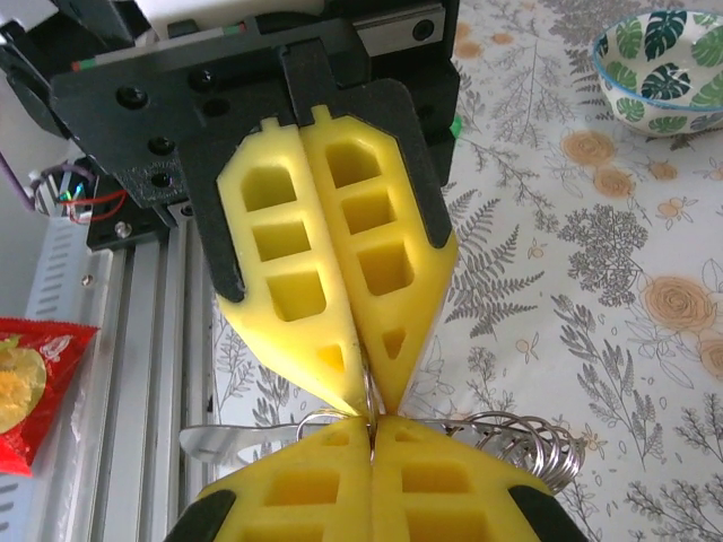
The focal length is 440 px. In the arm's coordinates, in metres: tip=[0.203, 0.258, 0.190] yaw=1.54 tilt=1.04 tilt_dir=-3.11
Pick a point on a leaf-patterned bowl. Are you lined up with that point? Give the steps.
Leaf-patterned bowl: pixel (659, 59)
Going straight down, the gripper lands at: (406, 516)
Error right in the picture ≈ 0.240 m
Error up in the picture ≈ 0.330 m
Picture right, in the arm's axes = (cos(yaw), sin(yaw)) = (cos(1.54), sin(1.54)) = (0.031, 1.000)
Picture up, in the arm's axes = (-sin(yaw), cos(yaw)) = (-1.000, 0.031)
Move = error right * picture right + error up * picture up = 0.240 * (0.031, 1.000) + 0.330 * (-1.000, 0.031) = (-0.323, 0.250) m
Target = tip + move = (0.203, 0.258) + (-0.323, 0.250) = (-0.120, 0.508) m
Distance to move = sqrt((-0.323)^2 + 0.250^2) = 0.408 m
Lined up (within 0.02 m)? 0.408 >= 0.02, so no
